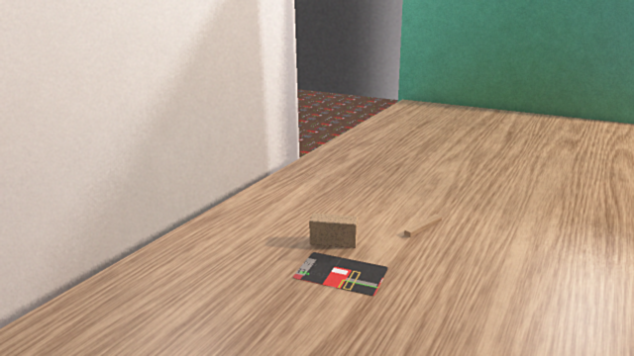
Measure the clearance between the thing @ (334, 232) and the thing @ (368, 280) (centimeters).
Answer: 1.6
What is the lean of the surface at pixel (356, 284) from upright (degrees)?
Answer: 90
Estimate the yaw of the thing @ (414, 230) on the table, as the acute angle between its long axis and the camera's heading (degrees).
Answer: 49
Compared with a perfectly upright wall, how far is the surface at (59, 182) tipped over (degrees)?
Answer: 0
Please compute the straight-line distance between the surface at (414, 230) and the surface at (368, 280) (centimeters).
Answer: 11.1
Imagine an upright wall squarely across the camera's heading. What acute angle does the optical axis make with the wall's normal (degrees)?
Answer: 22
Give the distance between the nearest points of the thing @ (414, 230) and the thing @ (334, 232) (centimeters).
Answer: 5.6
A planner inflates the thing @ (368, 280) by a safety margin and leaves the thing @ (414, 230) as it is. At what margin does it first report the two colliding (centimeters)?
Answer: 7.1
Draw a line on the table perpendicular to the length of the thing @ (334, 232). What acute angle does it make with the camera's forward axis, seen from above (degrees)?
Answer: 11
